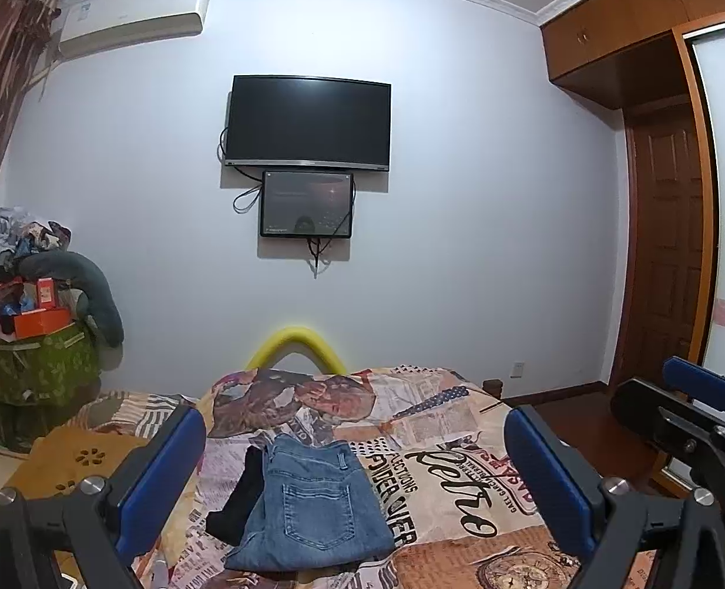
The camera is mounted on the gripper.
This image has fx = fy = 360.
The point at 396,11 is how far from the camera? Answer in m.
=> 1.50 m
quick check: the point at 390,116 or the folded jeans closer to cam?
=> The folded jeans
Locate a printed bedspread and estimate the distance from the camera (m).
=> 471,562, 0.39 m
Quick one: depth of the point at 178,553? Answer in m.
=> 0.37 m
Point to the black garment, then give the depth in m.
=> 239,501, 0.53 m
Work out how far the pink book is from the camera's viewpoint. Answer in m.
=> I don't see the pink book anywhere in the frame.
